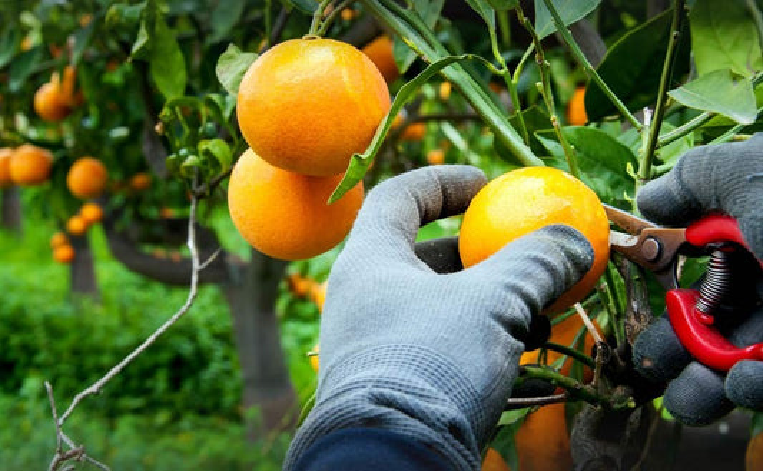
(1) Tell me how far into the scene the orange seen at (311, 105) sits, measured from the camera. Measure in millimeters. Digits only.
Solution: 731
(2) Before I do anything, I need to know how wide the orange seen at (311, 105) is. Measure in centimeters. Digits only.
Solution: 7.6
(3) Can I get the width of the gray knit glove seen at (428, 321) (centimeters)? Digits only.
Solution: 10.2
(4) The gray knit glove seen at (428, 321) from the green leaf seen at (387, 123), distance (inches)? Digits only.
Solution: 4.5
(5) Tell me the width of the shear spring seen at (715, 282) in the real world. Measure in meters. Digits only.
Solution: 0.013
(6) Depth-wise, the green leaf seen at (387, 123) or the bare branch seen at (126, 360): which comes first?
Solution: green leaf
